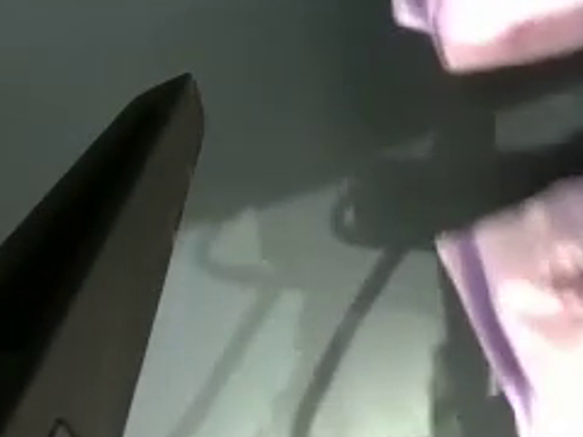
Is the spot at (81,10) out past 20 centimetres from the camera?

yep

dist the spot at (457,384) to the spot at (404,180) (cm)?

Around 7.2 centimetres.

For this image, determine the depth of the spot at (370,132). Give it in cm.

The camera is 28.5 centimetres from the spot at (370,132).

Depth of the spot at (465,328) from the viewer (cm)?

Estimated at 27.0 centimetres.

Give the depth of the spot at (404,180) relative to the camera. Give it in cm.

Looks like 28.1 centimetres.

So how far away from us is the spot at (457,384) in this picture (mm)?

The depth is 269 millimetres.

